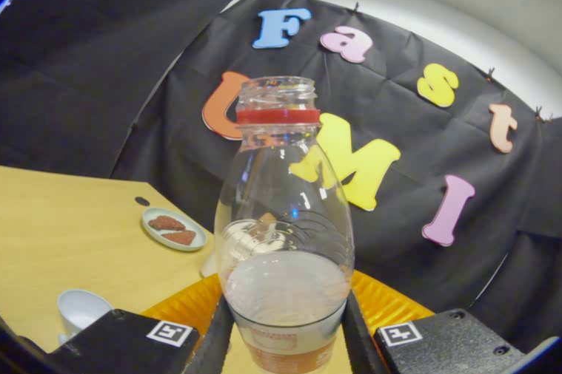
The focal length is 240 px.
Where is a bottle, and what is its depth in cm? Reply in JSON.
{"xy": [282, 213], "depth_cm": 8.6}
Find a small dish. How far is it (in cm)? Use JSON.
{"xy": [153, 211], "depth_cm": 64.6}
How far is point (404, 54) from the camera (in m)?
0.934
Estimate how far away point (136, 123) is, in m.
1.013
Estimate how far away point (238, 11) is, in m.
1.087
